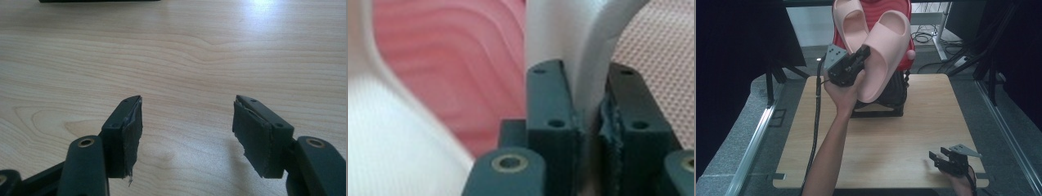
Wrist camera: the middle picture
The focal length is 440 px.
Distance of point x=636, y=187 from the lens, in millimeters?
79
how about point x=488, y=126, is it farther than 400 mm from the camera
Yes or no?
no
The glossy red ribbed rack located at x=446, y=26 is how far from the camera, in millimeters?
329
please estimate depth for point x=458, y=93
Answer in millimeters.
282
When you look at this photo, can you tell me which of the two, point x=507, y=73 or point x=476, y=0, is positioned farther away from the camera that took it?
point x=476, y=0
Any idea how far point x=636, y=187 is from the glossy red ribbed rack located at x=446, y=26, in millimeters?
269
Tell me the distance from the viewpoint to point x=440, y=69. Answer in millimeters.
296
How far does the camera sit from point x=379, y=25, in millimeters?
314
